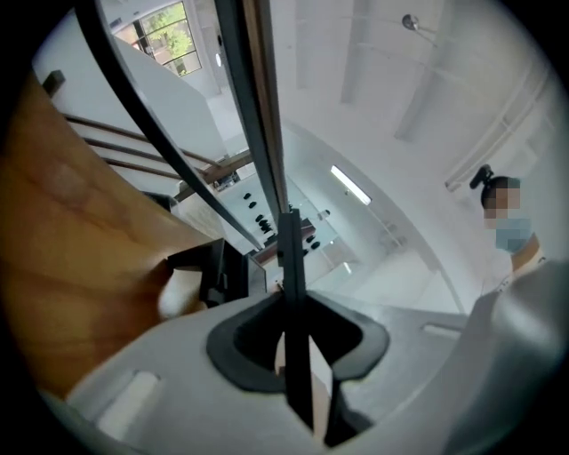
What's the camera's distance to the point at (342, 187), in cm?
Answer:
375.0
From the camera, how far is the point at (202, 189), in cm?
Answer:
29.4
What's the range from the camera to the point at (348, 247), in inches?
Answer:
135.5
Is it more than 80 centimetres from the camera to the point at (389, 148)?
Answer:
yes
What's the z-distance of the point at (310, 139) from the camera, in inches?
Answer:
84.4
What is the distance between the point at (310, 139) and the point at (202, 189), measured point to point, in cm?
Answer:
243.4
